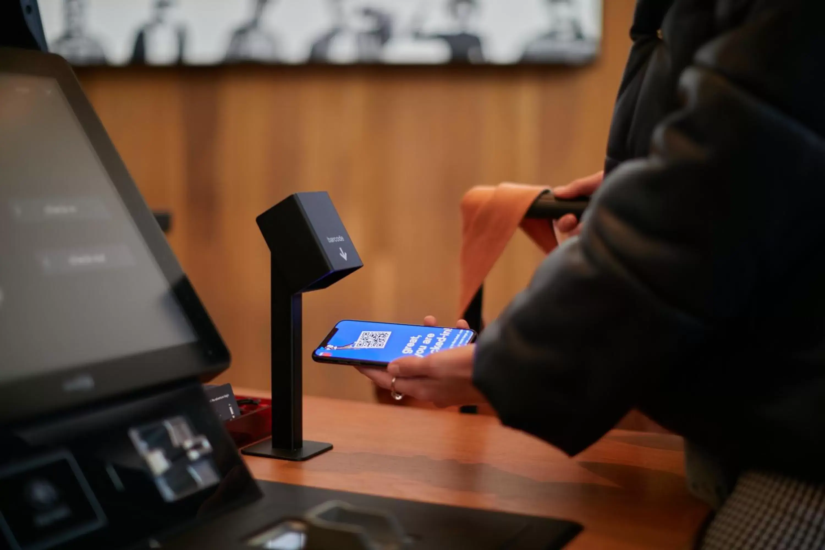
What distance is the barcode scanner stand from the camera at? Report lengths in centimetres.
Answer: 103.7 cm
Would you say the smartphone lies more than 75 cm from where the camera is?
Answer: Yes
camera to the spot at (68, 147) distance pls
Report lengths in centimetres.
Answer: 92.7 cm
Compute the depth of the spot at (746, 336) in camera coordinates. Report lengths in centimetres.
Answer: 87.5 cm
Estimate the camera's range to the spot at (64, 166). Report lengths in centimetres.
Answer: 91.5 cm
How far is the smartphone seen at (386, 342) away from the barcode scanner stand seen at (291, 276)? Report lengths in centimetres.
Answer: 10.6 cm
